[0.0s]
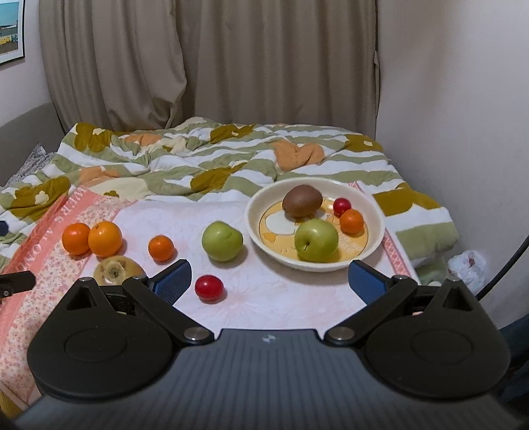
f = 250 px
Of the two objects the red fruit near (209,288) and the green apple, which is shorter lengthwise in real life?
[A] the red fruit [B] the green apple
[A]
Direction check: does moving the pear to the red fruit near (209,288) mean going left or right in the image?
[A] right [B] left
[A]
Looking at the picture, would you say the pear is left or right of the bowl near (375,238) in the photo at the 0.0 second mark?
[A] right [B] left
[B]
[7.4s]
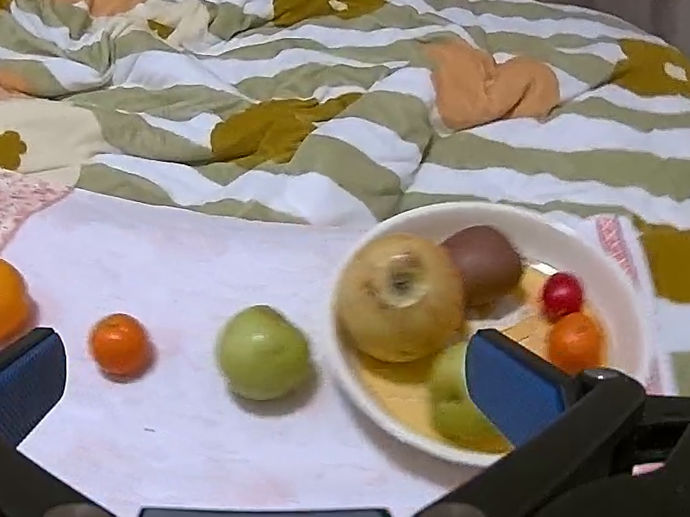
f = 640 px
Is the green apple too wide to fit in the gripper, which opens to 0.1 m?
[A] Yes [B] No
[B]
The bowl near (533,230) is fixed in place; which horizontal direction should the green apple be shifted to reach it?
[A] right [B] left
[A]
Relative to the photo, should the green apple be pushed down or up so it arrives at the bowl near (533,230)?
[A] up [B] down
[A]
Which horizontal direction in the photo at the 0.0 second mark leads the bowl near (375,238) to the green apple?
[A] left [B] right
[A]
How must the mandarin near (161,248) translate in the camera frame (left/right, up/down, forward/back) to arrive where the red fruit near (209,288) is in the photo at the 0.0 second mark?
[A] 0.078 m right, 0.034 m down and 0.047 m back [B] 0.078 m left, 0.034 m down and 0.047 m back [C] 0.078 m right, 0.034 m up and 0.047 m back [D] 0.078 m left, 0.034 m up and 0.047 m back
[A]
